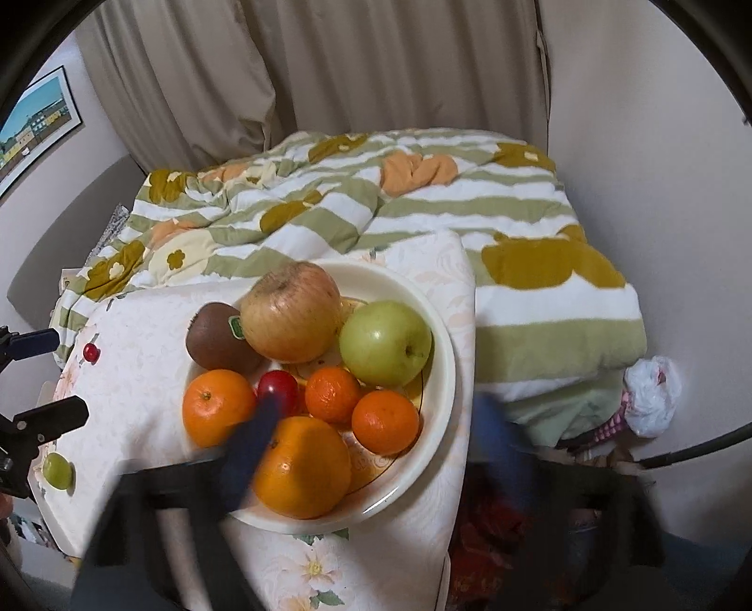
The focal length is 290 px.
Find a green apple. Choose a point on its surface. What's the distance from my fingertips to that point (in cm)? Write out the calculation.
Where the fingertips would meet: at (379, 401), depth ≈ 12.9 cm
Green apple: at (386, 343), depth ≈ 15.7 cm
Forward = object depth - fingertip depth = 15.7 - 12.9 = 2.8 cm
Right of the fingertips ≈ 0.4 cm
Down from the fingertips ≈ -2.5 cm
Straight-line distance = √(forward² + right² + down²) = √(2.8² + 0.4² + (-2.5)²) = 3.8 cm
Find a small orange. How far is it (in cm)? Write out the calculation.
Position in the image: (386, 420)
Opposite edges: (357, 403), (414, 442)
Apparent span = √((414 - 357)² + (442 - 403)²) = 69 px
Physical span ≈ 3.8 cm
Depth = focal length · physical span / apparent span = 290 · 3.8 / 69 = 16.0 cm
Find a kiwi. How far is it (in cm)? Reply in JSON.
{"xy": [215, 335], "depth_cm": 18.0}
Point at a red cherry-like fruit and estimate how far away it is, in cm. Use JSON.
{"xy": [277, 385], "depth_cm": 17.2}
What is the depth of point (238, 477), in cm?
7.2
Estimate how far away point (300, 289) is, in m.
0.171
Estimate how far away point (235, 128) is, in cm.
101.2
